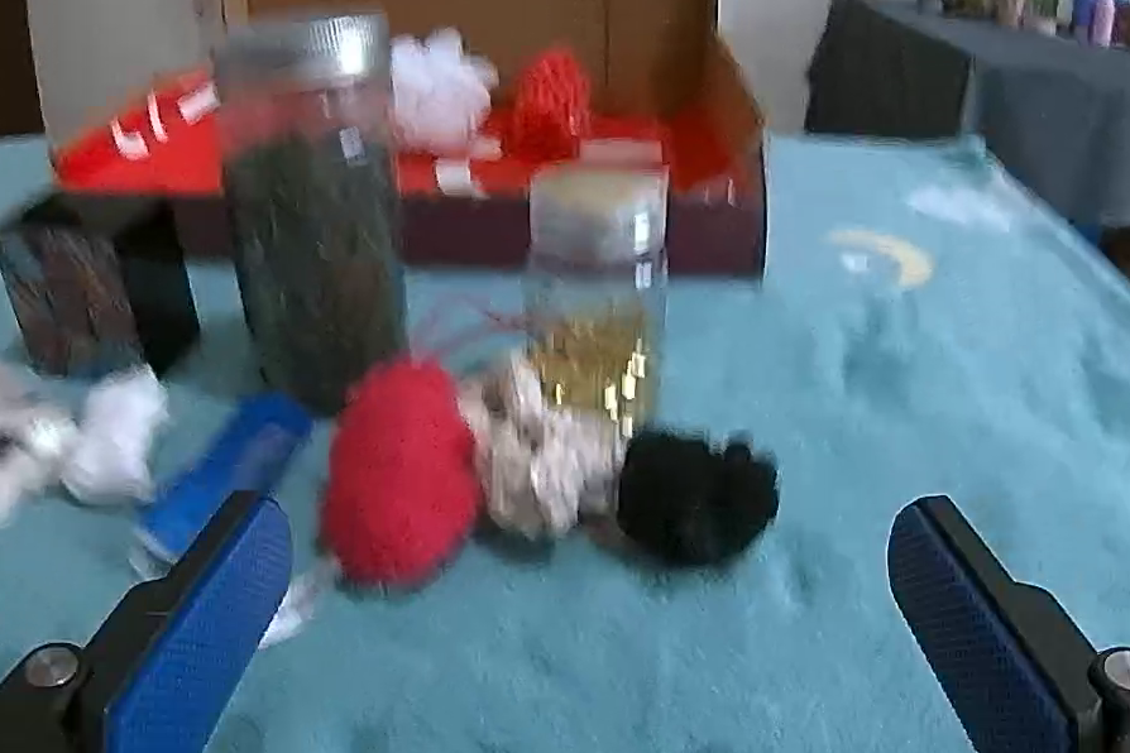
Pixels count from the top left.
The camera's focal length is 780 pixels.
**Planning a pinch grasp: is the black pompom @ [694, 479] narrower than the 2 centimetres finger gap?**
no

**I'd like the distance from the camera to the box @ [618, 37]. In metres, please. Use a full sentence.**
The camera is separated from the box @ [618, 37] by 0.541 metres.

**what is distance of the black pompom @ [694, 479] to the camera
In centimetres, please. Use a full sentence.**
Looking through the camera, the black pompom @ [694, 479] is about 18.3 centimetres away.

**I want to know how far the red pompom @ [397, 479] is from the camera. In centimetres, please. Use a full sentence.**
The depth of the red pompom @ [397, 479] is 18.4 centimetres.

